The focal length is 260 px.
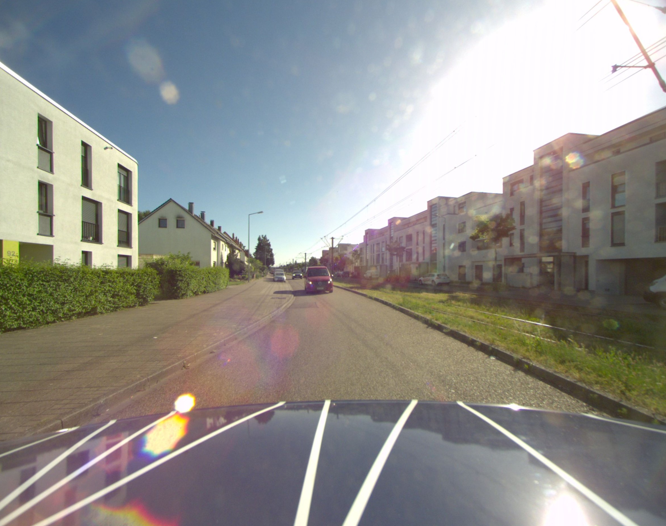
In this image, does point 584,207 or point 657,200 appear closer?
point 657,200

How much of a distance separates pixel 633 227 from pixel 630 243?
3.61ft

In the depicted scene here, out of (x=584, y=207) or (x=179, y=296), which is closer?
(x=179, y=296)

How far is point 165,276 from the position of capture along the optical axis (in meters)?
12.1

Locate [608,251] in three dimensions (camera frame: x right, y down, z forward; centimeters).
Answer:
(2036, -85, 1946)

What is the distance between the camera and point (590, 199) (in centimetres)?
2071

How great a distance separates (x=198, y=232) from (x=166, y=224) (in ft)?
22.2

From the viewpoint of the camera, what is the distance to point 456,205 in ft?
128

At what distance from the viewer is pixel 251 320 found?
816 centimetres

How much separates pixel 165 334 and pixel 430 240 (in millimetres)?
42177

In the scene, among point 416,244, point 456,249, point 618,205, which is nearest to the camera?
point 618,205

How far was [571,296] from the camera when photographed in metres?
16.9

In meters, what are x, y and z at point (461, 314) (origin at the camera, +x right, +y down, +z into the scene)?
(4.71, 1.92, 9.49)

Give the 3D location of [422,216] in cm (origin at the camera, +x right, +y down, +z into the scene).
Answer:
(1636, -830, 4760)

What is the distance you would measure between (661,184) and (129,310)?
31.0 m

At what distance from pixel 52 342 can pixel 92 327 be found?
4.68ft

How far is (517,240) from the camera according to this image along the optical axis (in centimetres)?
2707

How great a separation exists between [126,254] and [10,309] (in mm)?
12675

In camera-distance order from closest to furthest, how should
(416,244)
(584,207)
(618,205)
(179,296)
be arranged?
(179,296), (618,205), (584,207), (416,244)

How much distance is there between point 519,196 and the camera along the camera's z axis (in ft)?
88.6

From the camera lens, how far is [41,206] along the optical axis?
36.9 ft

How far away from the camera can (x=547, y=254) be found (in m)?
20.6
